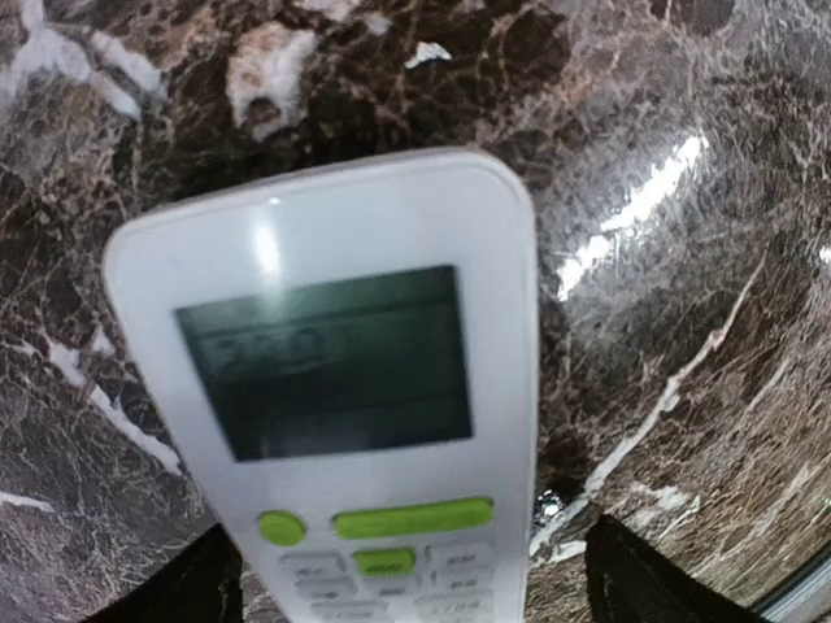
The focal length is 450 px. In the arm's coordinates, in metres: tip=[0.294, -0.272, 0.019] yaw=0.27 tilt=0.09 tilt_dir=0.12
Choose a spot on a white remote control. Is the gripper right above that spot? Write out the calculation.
White remote control: pixel (330, 321)
Where the gripper would land: (415, 548)
Offset right in the picture ≈ -0.010 m
Offset up in the picture ≈ 0.065 m
Picture right, in the arm's axes = (cos(yaw), sin(yaw)) = (cos(0.27), sin(0.27)) = (0.964, 0.267)
Picture up, in the arm's axes = (-sin(yaw), cos(yaw)) = (-0.267, 0.964)
Move = offset right × picture right + offset up × picture up = -0.010 × (0.964, 0.267) + 0.065 × (-0.267, 0.964) = (-0.027, 0.060) m
Goal = tip + move = (0.294, -0.272) + (-0.027, 0.060) = (0.267, -0.212) m
Length of the move = √((-0.027)² + 0.060²) = 0.066 m
Lined up (within 0.02 m)? 0.066 ≥ 0.02, so no
